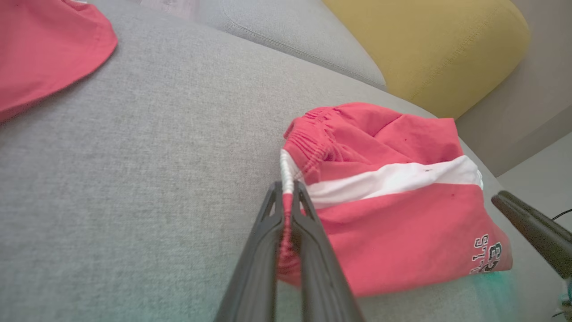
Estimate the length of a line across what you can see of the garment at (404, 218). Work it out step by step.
Physical span ≈ 15.7 cm
Opposite edges: (356, 102), (432, 283)
Span in pixels = √((432 − 356)² + (283 − 102)²) = 196 px
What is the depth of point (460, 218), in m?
0.18
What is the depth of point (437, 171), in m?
0.17
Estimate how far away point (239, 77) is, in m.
0.23
